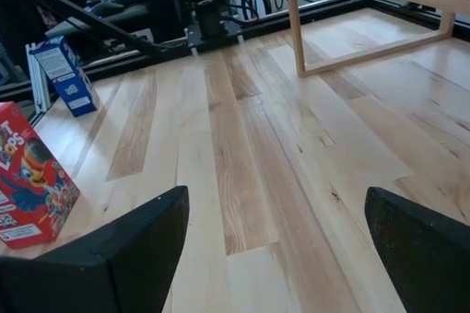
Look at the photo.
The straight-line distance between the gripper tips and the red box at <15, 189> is 0.270m.
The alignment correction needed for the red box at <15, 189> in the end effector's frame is 0.221m left and 0.070m down.
